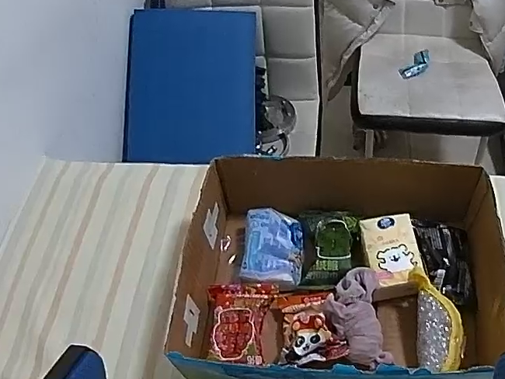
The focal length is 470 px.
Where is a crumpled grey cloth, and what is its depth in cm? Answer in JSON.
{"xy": [360, 319], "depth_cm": 48.5}
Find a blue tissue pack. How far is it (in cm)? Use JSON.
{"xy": [271, 255], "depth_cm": 56.1}
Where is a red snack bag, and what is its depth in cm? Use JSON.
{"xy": [238, 323], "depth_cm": 50.8}
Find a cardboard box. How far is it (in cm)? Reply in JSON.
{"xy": [492, 257], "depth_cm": 49.6}
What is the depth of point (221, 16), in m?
1.016
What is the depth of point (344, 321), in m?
0.488
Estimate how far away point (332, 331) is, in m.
0.501
